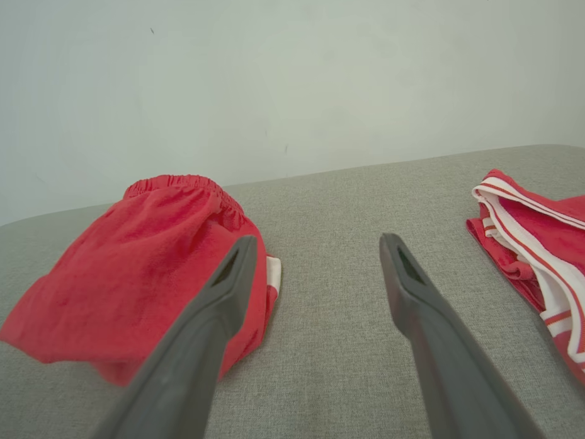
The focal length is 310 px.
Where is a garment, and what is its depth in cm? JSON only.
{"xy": [97, 310], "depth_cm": 16.1}
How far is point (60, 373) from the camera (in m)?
0.22
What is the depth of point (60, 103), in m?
0.60
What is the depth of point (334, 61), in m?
0.54
